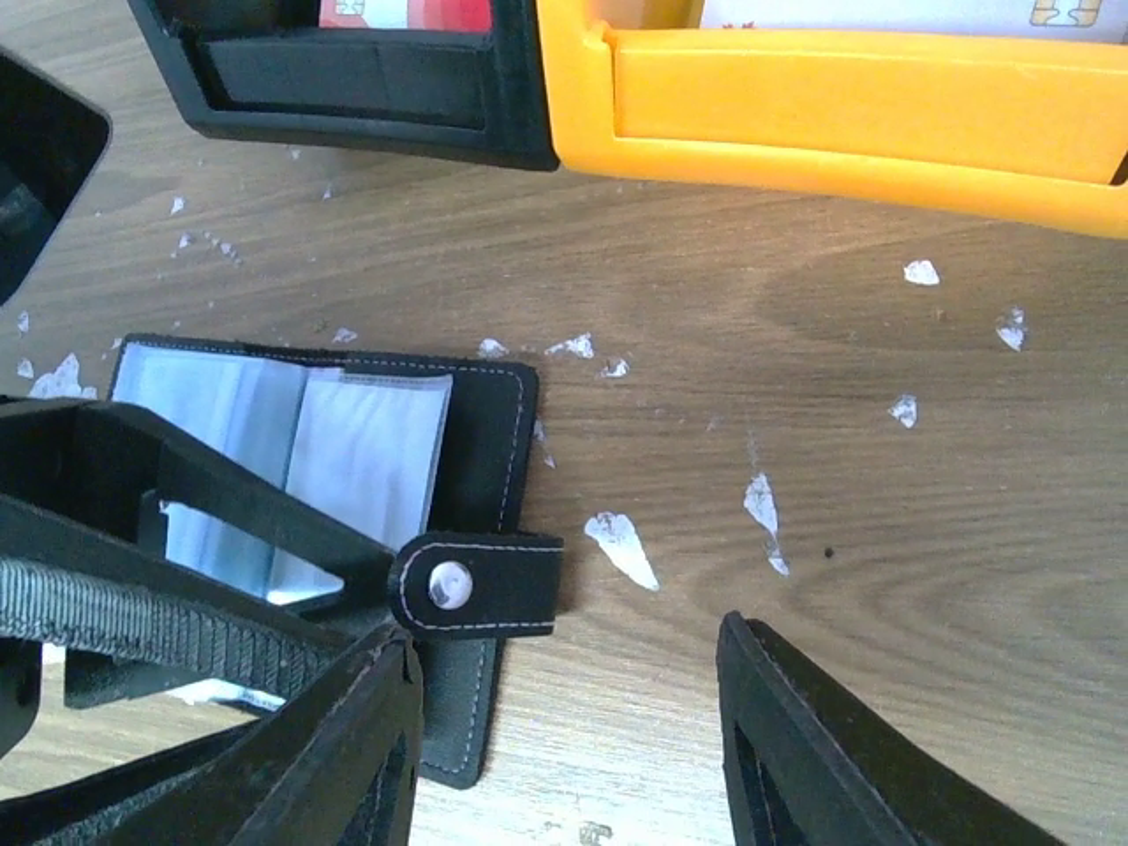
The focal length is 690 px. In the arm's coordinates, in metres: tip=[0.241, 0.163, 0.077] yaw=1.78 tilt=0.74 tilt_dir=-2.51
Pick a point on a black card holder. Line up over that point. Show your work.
Black card holder: pixel (483, 459)
Where the gripper would land: (675, 625)
Gap right in the picture: about -0.047 m
Gap up in the picture: about 0.041 m
Picture right, in the arm's axes = (cos(yaw), sin(yaw)) = (cos(1.78), sin(1.78)) = (-0.208, 0.978)
Picture up, in the arm's axes = (-sin(yaw), cos(yaw)) = (-0.978, -0.208)
Move = gap right * picture right + gap up * picture up = -0.047 * (-0.208, 0.978) + 0.041 * (-0.978, -0.208) = (-0.030, -0.054) m
Target = tip + move = (0.241, 0.163) + (-0.030, -0.054) = (0.211, 0.109) m
Distance to move = sqrt((-0.030)^2 + (-0.054)^2) = 0.062 m
Lined up to begin with (within 0.02 m)? 0.062 >= 0.02, so no
